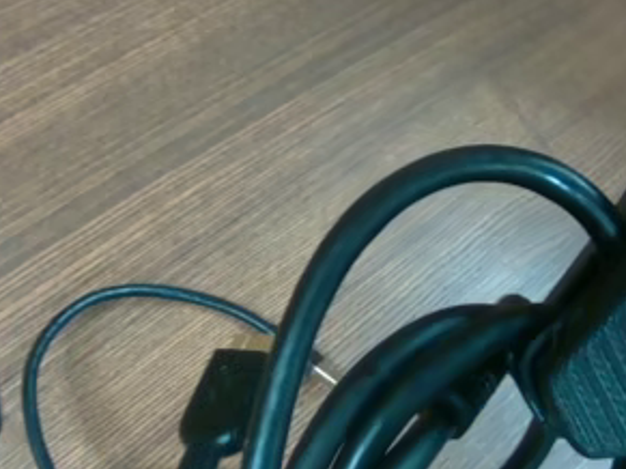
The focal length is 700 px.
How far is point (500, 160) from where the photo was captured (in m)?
0.100

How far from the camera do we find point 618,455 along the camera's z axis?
0.093 metres

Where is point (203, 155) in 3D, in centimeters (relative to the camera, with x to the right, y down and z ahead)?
(-5.5, -3.9, 35.1)

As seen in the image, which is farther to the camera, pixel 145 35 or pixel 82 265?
pixel 145 35

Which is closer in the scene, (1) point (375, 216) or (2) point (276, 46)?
(1) point (375, 216)

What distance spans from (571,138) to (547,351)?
34.5 cm

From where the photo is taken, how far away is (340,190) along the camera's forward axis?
0.361 m

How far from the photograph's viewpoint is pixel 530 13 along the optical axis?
441 millimetres

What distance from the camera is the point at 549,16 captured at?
1.458ft

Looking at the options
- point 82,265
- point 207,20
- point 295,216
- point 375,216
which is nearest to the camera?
point 375,216

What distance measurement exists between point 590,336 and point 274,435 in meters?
0.043

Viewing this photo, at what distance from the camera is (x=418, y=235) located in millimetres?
362

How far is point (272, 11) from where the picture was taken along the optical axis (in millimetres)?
395

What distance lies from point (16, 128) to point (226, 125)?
101 millimetres

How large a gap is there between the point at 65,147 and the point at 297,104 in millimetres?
120

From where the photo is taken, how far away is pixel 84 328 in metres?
0.305

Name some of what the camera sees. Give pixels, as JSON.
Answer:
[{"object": "cables", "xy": [401, 371]}]

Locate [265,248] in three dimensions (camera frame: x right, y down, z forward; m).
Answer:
(-0.023, 0.007, 0.340)
